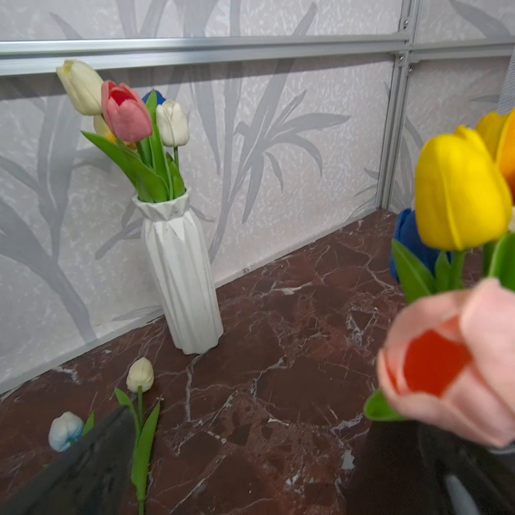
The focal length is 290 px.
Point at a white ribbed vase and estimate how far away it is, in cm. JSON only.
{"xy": [173, 234], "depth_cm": 36.0}
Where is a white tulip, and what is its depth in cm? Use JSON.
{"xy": [81, 81], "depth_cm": 25.0}
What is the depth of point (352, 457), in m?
0.336
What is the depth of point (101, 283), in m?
0.499
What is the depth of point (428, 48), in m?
0.645
